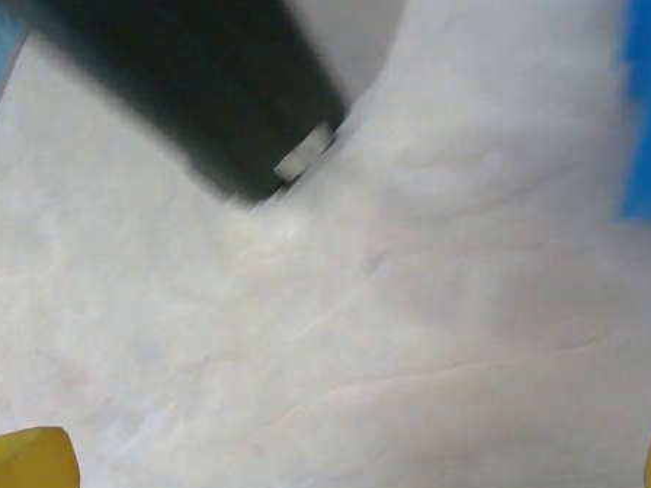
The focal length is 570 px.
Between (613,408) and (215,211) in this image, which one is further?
(215,211)

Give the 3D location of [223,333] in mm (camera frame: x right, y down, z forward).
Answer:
(-44, 39, 250)

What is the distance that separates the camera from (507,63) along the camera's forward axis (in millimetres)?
244

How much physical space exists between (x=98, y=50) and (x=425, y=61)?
0.514 ft

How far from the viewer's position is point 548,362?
0.658ft

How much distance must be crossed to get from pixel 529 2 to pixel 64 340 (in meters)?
0.268

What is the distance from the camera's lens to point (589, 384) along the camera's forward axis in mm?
194

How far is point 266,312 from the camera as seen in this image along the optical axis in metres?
0.246

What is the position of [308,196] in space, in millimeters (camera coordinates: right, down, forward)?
(-7, -21, 257)

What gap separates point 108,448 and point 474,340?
0.539 feet

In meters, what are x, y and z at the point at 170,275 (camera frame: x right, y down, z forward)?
(-0.072, 0.015, 0.269)

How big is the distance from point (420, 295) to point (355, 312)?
0.028 metres

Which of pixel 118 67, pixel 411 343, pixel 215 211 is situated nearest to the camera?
pixel 118 67

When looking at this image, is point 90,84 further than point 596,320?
No

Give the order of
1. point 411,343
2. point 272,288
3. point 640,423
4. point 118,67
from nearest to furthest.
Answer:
point 118,67, point 640,423, point 411,343, point 272,288

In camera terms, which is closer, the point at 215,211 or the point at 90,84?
the point at 90,84

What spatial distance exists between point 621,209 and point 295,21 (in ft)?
0.449

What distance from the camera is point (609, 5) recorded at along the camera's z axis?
236 mm

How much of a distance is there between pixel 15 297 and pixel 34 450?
0.243 m

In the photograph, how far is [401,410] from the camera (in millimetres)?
214

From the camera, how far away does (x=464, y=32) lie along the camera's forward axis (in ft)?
0.840

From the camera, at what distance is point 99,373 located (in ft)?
0.872

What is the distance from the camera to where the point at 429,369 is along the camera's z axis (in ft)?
0.705
